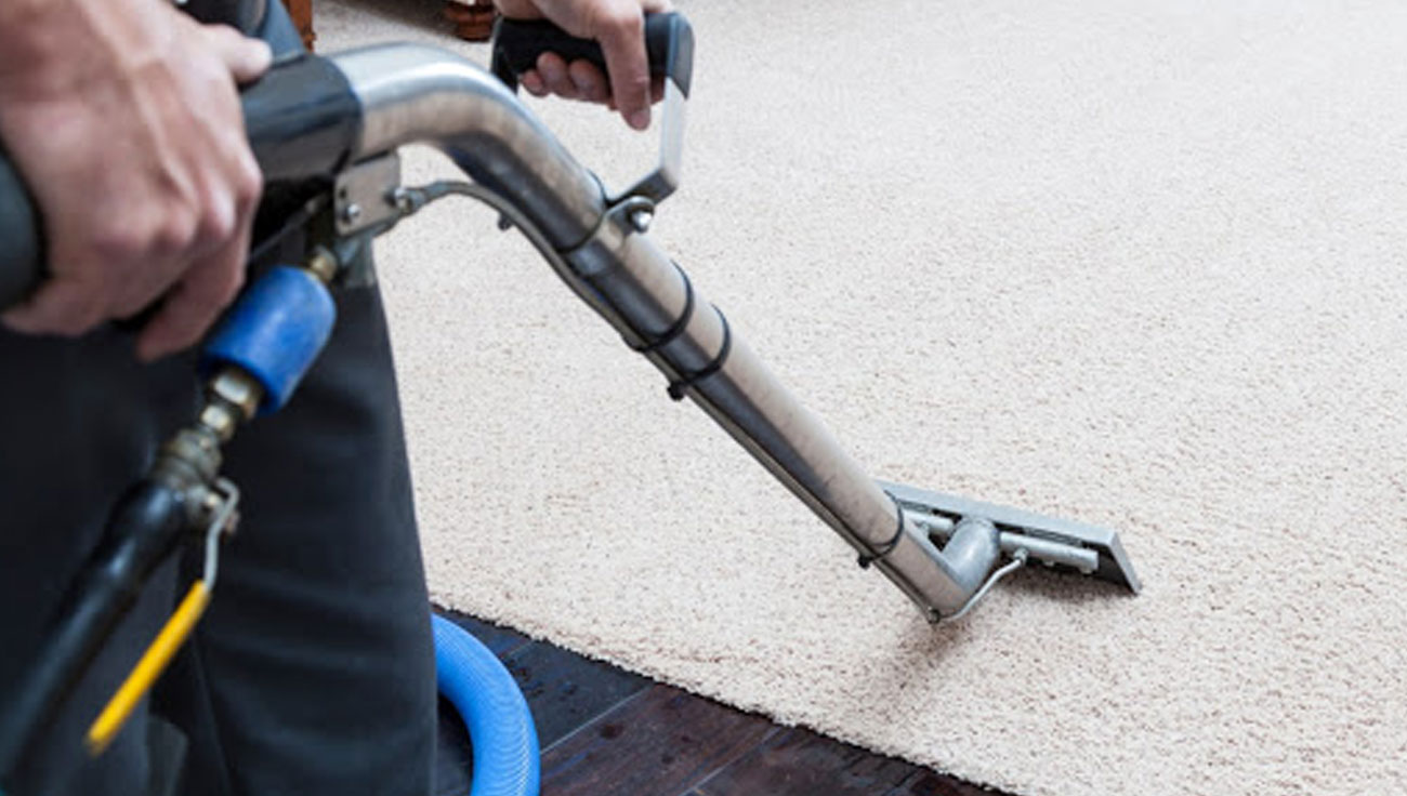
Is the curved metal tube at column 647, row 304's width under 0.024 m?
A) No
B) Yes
A
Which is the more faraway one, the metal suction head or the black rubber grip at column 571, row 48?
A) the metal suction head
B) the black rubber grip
A
